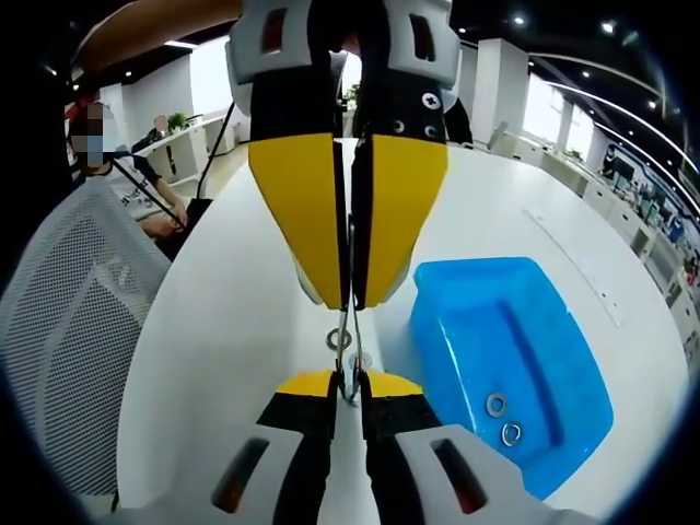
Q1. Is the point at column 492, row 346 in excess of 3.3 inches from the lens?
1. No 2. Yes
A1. 2.

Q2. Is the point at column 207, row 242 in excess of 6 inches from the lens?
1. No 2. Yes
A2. 2.

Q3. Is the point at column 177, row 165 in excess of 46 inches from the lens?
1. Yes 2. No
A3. 1.

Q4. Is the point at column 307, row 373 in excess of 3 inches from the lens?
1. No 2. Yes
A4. 2.

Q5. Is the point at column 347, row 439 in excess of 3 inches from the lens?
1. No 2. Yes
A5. 2.

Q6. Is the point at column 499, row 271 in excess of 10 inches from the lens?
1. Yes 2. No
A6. 2.

